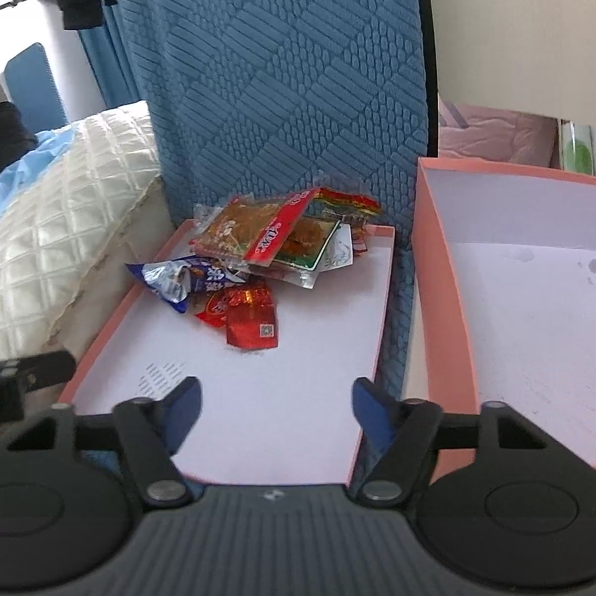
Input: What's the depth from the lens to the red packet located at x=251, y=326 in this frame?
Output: From the look of it, the red packet located at x=251, y=326 is 364 millimeters from the camera.
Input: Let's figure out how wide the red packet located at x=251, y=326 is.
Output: To grasp the red packet located at x=251, y=326, the gripper must open about 52 millimeters.
